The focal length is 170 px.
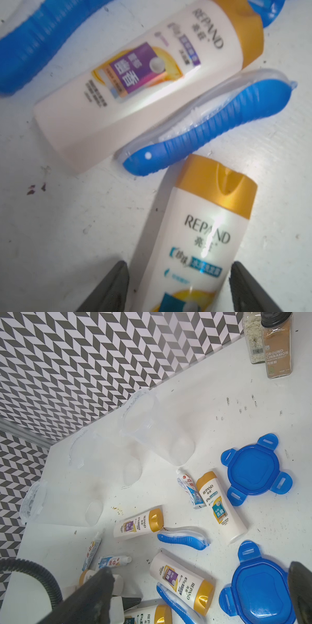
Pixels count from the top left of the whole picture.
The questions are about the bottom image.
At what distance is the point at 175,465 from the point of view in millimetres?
376

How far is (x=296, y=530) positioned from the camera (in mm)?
206

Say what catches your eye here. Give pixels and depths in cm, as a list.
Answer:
- toothpaste tube (190, 487): 32.2 cm
- blue lids (255, 468): 26.7 cm

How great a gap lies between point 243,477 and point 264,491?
4.0 centimetres

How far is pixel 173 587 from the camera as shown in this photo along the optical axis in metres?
0.28

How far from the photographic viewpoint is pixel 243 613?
210 millimetres

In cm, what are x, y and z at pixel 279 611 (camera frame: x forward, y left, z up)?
(18.5, -15.2, -16.7)

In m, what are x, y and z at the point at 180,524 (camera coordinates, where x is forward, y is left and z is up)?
(0.323, -0.049, -0.101)

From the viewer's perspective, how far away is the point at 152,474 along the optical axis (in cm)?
41.9

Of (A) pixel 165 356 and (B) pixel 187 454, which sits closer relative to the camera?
(B) pixel 187 454

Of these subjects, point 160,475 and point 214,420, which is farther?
point 160,475

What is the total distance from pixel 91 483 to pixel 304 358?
58.7cm

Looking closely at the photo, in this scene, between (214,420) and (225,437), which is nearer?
(225,437)

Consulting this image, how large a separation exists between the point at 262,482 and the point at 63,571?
517 millimetres

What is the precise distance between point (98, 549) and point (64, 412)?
528mm

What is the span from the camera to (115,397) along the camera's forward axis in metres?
0.65

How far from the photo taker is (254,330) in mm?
288

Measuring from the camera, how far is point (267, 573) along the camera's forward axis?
207 millimetres
